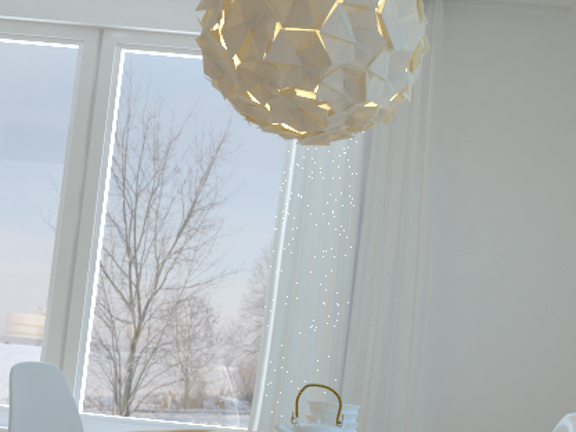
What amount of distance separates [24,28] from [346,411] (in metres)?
3.38

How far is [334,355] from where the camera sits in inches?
216

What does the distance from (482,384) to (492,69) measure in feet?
4.78

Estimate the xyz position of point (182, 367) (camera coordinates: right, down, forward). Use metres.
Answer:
(-0.49, 0.71, 5.78)

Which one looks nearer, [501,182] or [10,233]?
[501,182]

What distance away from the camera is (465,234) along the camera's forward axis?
5585 mm

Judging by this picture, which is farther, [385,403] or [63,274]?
[63,274]

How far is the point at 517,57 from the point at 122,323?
2.23 m

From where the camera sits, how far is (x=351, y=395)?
216 inches

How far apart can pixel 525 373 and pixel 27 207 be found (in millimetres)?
2476

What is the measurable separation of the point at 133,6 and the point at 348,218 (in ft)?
4.78

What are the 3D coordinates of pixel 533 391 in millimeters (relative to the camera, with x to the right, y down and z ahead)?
(1112, 794, 5461)

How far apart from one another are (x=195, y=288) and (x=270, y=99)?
2676 millimetres

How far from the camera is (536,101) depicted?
18.4ft

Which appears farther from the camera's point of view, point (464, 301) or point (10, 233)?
point (10, 233)

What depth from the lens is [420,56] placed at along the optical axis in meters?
3.29

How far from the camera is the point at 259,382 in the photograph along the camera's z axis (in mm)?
5580

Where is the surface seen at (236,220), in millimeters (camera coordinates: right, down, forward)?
(-240, 24, 5827)

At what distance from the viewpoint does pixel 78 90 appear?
235 inches

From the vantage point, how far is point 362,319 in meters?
5.53

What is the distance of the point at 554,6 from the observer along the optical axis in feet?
18.5
